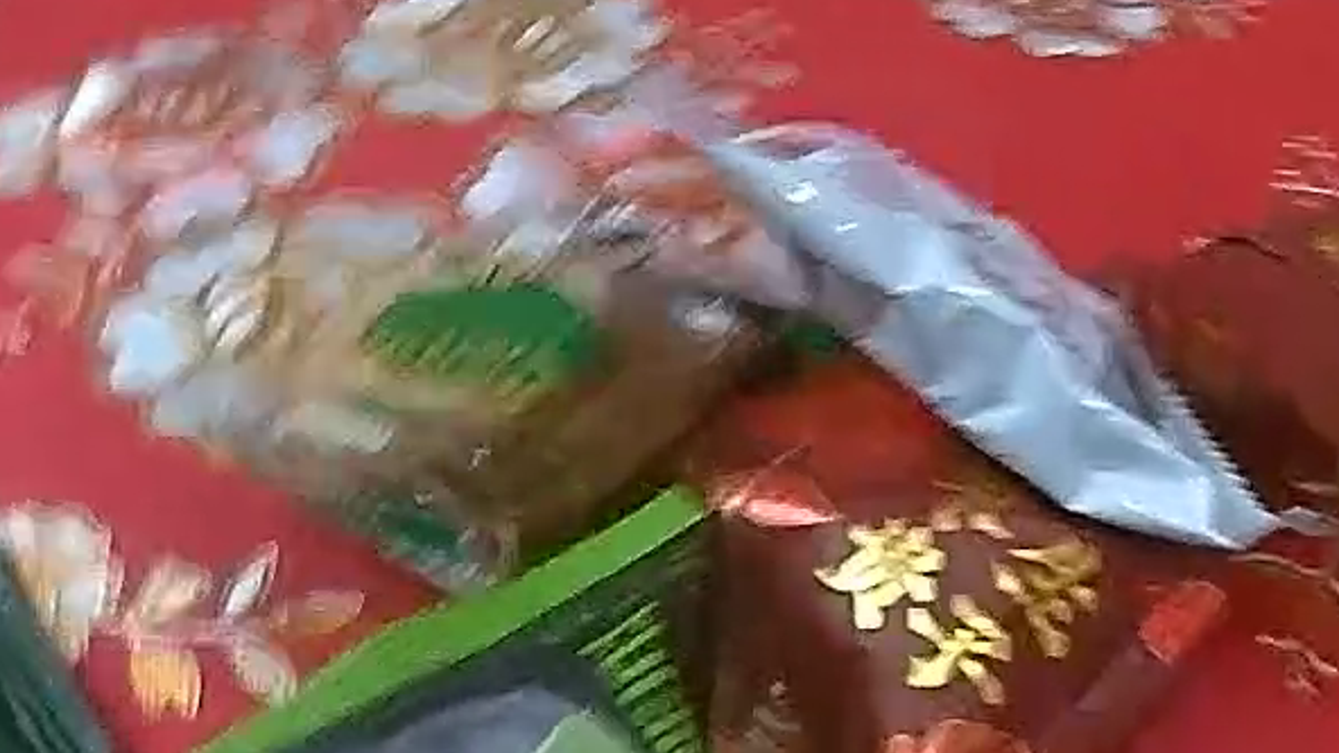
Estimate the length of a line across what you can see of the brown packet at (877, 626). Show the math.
Real span ~ 4.9 cm
Endpoints: (716, 539), (1103, 750)
Apparent span = sqrt((1103 - 716)**2 + (750 - 539)**2) = 441 px
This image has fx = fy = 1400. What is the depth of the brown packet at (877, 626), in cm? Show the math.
Distance = focal length * real span / apparent span = 1400 * 4.9 / 441 = 15.6 cm
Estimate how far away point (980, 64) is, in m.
0.244
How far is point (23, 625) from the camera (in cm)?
17.6
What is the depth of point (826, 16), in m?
0.254
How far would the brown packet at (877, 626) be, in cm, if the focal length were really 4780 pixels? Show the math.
Distance = focal length * real span / apparent span = 4780 * 4.9 / 441 = 53.1 cm
